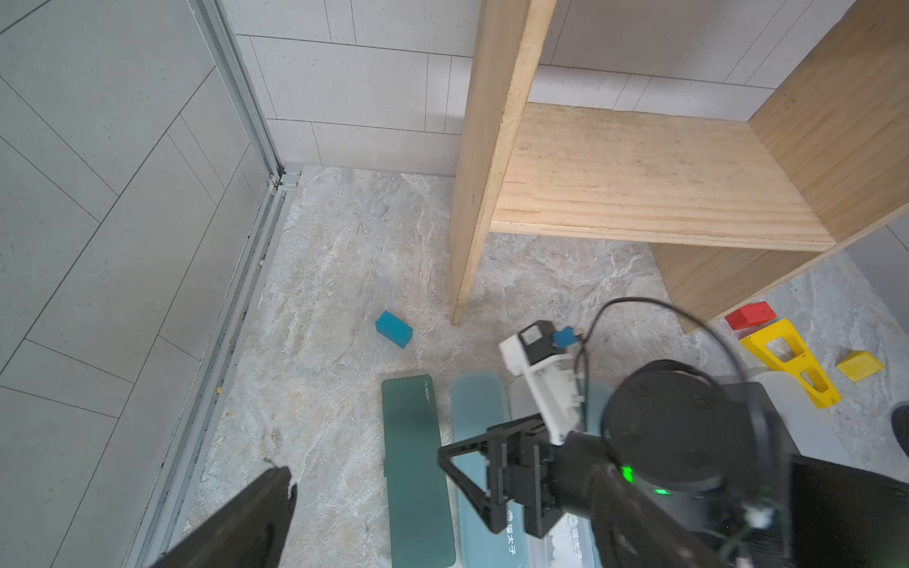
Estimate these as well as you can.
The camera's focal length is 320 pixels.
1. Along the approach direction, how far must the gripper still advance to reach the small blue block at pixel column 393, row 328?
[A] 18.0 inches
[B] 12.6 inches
B
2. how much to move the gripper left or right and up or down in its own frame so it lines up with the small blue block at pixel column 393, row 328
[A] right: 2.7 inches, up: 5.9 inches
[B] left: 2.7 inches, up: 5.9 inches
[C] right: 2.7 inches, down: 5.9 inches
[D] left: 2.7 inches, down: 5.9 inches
D
